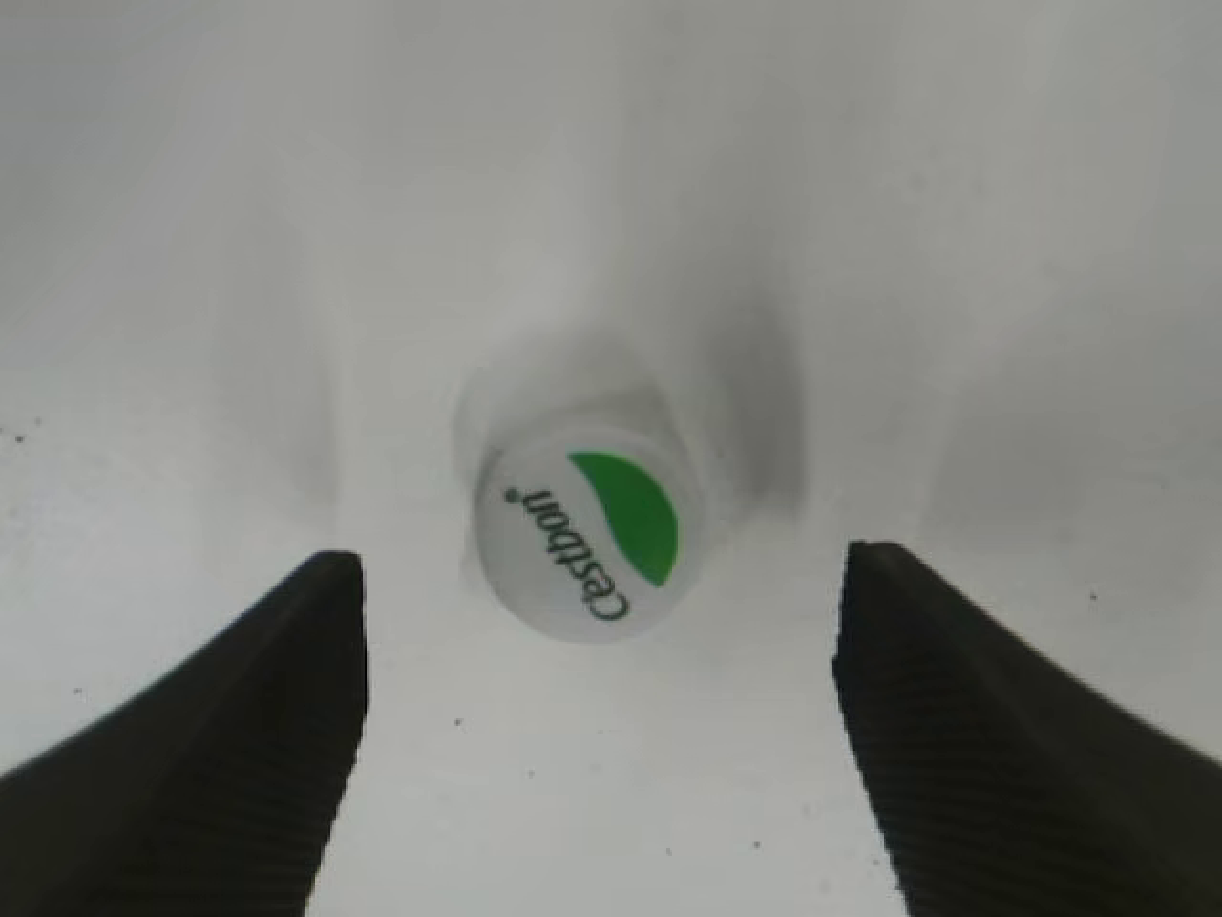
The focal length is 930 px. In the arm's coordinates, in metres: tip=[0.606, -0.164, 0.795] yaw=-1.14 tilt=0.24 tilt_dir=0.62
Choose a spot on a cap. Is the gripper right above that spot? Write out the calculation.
Cap: at (583, 516)
Going straight down, the gripper lands at: (606, 620)
Error right in the picture ≈ -0.003 m
Error up in the picture ≈ 0.015 m
Picture right, in the arm's axes = (cos(yaw), sin(yaw)) = (cos(-1.14), sin(-1.14)) = (0.418, -0.909)
Picture up, in the arm's axes = (-sin(yaw), cos(yaw)) = (0.909, 0.418)
Move = error right × picture right + error up × picture up = -0.003 × (0.418, -0.909) + 0.015 × (0.909, 0.418) = (0.012, 0.009) m
New position = tip + move = (0.606, -0.164) + (0.012, 0.009) = (0.618, -0.155) m
Distance to move = √(0.012² + 0.009²) = 0.015 m
Lined up (within 0.02 m)? 0.015 < 0.02, so yes
